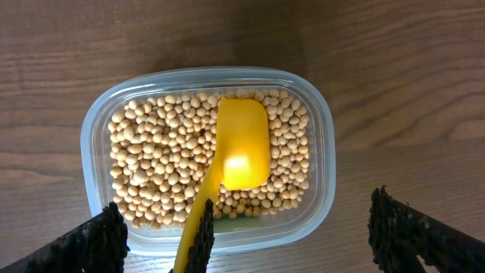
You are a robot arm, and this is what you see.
<question>Does the distance from the fingertips to the yellow scoop at x=239, y=165, in a straight line, come to at most 4.3 cm?
Options: Yes | No</question>
<answer>No</answer>
<question>If the robot picked up the yellow scoop at x=239, y=165 and carried it over to the bowl at x=245, y=234, would it move up or down in the image?
Options: down | up</question>
<answer>down</answer>
